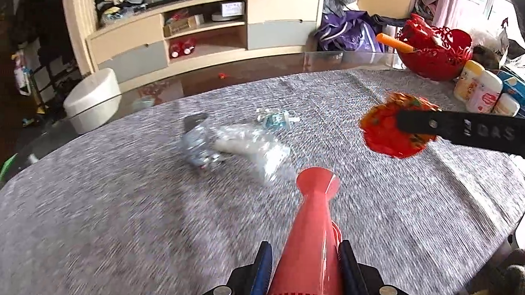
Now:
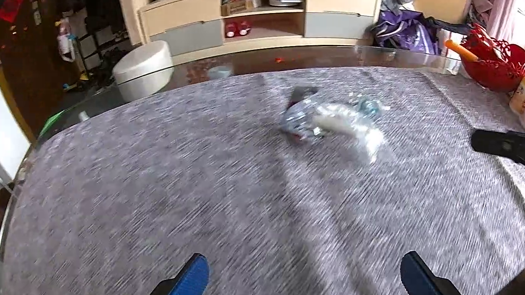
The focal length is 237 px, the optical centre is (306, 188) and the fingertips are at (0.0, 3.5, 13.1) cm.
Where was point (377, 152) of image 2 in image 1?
[278, 170]
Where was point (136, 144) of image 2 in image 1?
[69, 188]
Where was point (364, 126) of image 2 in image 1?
[266, 143]
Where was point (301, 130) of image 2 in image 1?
[202, 158]
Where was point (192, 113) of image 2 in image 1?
[113, 151]
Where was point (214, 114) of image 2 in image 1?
[131, 151]
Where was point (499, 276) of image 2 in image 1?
[438, 289]
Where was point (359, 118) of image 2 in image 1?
[260, 136]
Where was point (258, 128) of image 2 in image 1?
[166, 160]
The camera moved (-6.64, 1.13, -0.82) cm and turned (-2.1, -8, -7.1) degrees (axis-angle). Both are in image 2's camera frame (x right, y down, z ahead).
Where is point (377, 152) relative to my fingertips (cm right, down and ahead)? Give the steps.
In image 1: (278, 170)
Lens distortion: small
With the camera's turn undone = (278, 170) rotated by (2.1, 8, 7.1) degrees = (314, 160)
Parallax in x = 314 - 377 = -63 px
Pixels from centre = 314 - 306 = 8 px
Depth = (focal length * move right - pixels from centre * move ahead) / parallax = (237 * (-6.64) - 8 * (-0.82)) / (-63) = (-1573.68 - (-6.56)) / (-63) = -1567.12 / (-63) = 24.9 cm
Right of the camera ≈ 7.7 cm
Down from the camera ≈ -3.9 cm
Offset = (right, down, depth) - fingertips = (7.7, -3.9, 24.9) - (0.0, 3.5, 13.1) = (7.7, -7.4, 11.8) cm
Between the fingers? no
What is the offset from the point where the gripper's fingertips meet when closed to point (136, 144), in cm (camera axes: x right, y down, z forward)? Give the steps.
In image 1: (69, 188)
Lens distortion: too large to triangulate
Estimated depth ≈ 24.5 cm
Right of the camera ≈ -21.9 cm
Down from the camera ≈ -5.6 cm
Offset = (right, down, depth) - fingertips = (-21.9, -5.6, 24.5) - (0.0, 3.5, 13.1) = (-21.9, -9.1, 11.4) cm
Between the fingers? no
